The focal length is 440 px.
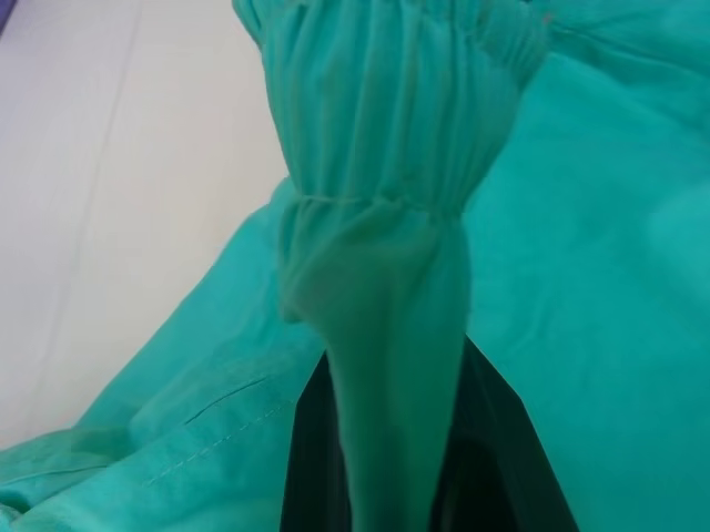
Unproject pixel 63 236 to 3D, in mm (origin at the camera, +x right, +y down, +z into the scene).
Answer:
(-180, -20, 266)

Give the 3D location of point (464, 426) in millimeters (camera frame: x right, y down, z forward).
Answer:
(16, 24, 65)

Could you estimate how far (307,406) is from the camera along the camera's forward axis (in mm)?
69

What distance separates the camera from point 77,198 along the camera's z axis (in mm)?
277

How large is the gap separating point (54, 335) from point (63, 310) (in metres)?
0.01

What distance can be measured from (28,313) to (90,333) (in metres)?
0.06

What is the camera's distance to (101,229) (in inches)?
10.14

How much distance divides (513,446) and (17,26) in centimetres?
53.8

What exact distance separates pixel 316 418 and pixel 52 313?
0.24m

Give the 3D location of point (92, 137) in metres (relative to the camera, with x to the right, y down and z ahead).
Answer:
(-0.180, -0.090, 0.297)

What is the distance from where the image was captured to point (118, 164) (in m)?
0.28

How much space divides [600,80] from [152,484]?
0.19 meters

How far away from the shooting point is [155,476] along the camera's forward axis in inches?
4.59

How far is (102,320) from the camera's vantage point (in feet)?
0.75

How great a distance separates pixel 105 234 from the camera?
25.5 cm

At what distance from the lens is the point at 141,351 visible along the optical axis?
0.20 metres

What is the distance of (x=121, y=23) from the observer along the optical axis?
0.34m
